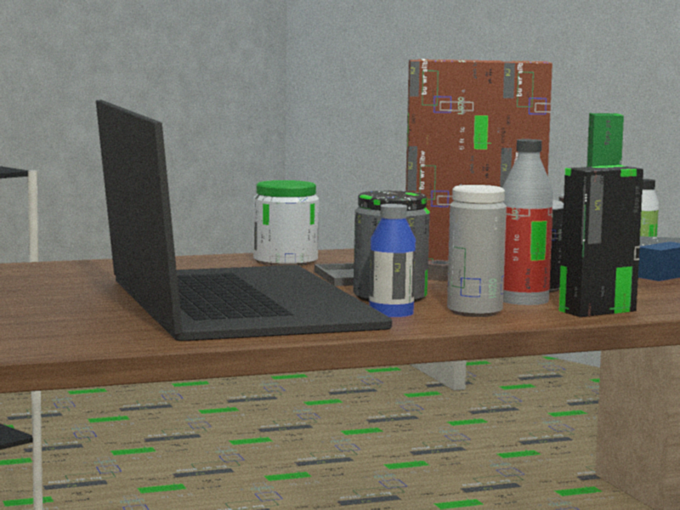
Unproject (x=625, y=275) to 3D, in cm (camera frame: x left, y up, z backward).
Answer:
(-33.1, -2.4, -173.6)

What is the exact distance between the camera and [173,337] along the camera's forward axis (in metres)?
1.56

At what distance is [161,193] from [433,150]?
1.726 feet

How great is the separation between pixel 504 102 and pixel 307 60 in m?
4.39

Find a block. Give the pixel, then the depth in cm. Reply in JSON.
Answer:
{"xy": [660, 261], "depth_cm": 194.6}

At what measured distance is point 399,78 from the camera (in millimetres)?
5924

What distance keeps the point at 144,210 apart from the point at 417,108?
466 millimetres

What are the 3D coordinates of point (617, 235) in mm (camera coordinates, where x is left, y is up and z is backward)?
(-319, 23, -1721)

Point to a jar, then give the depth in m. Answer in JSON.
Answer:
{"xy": [286, 223], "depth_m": 1.998}

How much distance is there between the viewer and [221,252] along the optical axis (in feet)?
20.45

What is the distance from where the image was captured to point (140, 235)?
5.474ft

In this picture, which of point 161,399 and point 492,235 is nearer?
point 492,235

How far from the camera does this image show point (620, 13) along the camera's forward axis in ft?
16.98

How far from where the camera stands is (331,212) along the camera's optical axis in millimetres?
6266

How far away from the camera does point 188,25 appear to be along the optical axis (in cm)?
595.4

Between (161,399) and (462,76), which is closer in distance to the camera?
(462,76)

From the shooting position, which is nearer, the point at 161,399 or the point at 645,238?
the point at 645,238

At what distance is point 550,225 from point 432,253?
0.23m

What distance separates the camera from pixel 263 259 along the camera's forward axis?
79.41 inches
